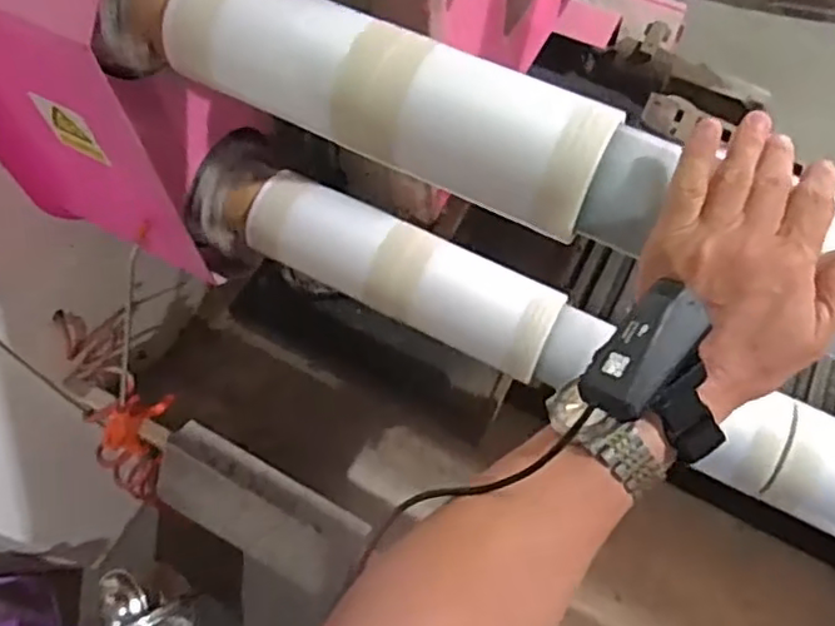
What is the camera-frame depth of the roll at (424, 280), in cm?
73.0
